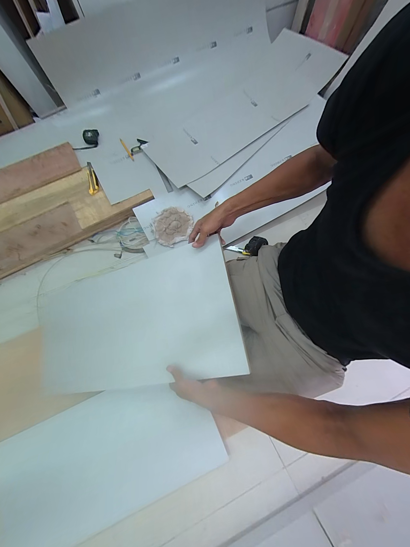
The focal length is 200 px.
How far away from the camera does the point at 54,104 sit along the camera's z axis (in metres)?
0.966

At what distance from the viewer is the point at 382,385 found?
0.702 m

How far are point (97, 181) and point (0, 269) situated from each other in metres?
0.548

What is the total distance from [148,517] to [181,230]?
101.1cm

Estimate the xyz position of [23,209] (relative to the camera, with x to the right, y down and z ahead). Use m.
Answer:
(-0.801, -0.281, 0.891)

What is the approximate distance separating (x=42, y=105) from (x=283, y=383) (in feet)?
5.046

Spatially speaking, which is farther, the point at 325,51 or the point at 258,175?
the point at 325,51

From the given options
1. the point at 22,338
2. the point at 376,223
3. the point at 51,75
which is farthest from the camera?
the point at 51,75

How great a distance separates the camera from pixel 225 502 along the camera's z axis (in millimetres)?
670

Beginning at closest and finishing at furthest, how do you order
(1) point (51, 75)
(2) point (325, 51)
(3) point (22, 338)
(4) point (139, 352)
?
(4) point (139, 352) → (3) point (22, 338) → (1) point (51, 75) → (2) point (325, 51)

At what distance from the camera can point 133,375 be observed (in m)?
0.608

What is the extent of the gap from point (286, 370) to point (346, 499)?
18.99 inches

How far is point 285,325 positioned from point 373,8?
1656 mm

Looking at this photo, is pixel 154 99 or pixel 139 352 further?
pixel 154 99

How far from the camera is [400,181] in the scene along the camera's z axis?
0.599ft

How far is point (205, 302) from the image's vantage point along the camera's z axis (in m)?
0.596

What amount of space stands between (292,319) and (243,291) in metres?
0.151

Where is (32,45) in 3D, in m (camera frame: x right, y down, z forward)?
(-0.675, -0.894, 0.794)

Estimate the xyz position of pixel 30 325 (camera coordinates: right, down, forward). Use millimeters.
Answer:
(-741, 219, 861)

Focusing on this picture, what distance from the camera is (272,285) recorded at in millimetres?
523

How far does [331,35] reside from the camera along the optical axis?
3.416 ft

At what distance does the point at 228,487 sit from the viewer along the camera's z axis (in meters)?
0.676

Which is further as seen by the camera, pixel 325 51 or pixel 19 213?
pixel 325 51
